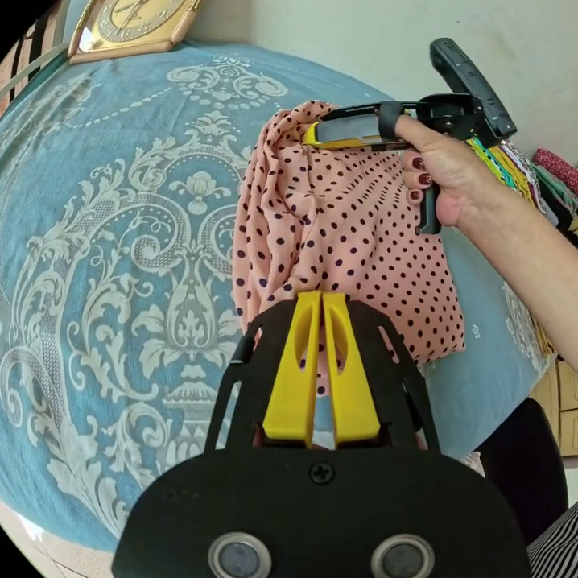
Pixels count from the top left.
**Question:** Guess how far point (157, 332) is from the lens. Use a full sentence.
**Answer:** Point (157, 332) lies at roughly 168 mm from the camera.

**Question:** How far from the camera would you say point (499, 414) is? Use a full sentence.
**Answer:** From the viewpoint of this photo, point (499, 414) is 245 mm away.

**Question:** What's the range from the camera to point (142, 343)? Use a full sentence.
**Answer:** From the viewpoint of this photo, point (142, 343) is 160 mm away.

